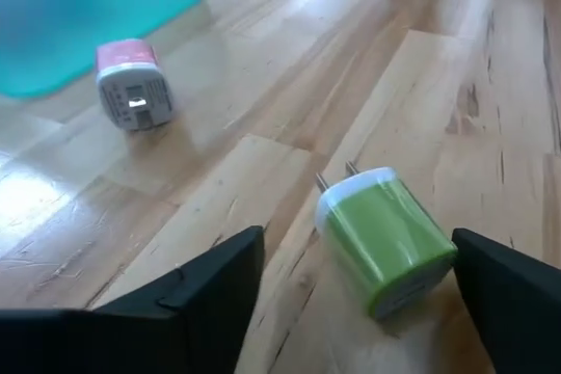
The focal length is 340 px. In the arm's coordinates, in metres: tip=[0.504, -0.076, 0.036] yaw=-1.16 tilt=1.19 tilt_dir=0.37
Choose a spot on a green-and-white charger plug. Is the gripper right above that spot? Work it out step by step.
Green-and-white charger plug: pixel (386, 252)
Where the gripper would land: (358, 248)
Offset right in the picture ≈ 0.005 m
Offset up in the picture ≈ -0.014 m
Picture right, in the arm's axes = (cos(yaw), sin(yaw)) = (cos(-1.16), sin(-1.16)) = (0.399, -0.917)
Picture up, in the arm's axes = (-sin(yaw), cos(yaw)) = (0.917, 0.399)
Move = offset right × picture right + offset up × picture up = 0.005 × (0.399, -0.917) + (-0.014) × (0.917, 0.399) = (-0.011, -0.010) m
Target = tip + move = (0.504, -0.076) + (-0.011, -0.010) = (0.493, -0.086) m
Distance to move = √((-0.011)² + (-0.010)²) = 0.015 m
Lined up (within 0.02 m)? 0.015 < 0.02, so yes
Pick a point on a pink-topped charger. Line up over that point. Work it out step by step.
Pink-topped charger: pixel (133, 85)
Where the gripper would land: (358, 248)
Offset right in the picture ≈ -0.098 m
Offset up in the picture ≈ 0.074 m
Picture right, in the arm's axes = (cos(yaw), sin(yaw)) = (cos(-1.16), sin(-1.16)) = (0.399, -0.917)
Picture up, in the arm's axes = (-sin(yaw), cos(yaw)) = (0.917, 0.399)
Move = offset right × picture right + offset up × picture up = -0.098 × (0.399, -0.917) + 0.074 × (0.917, 0.399) = (0.029, 0.119) m
Target = tip + move = (0.504, -0.076) + (0.029, 0.119) = (0.533, 0.043) m
Distance to move = √(0.029² + 0.119²) = 0.122 m
Lined up to begin with (within 0.02 m)? 0.122 ≥ 0.02, so no
